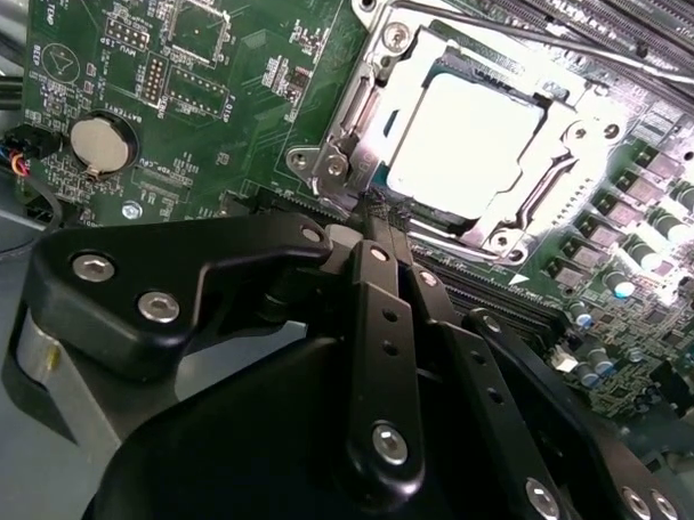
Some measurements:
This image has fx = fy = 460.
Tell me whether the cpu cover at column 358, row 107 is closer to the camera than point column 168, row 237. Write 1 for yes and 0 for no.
0

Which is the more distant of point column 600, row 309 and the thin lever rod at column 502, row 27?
point column 600, row 309

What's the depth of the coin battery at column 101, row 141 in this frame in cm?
15.5

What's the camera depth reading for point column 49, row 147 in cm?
15.6

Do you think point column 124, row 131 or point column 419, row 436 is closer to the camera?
point column 419, row 436

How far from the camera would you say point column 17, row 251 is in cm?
15.0

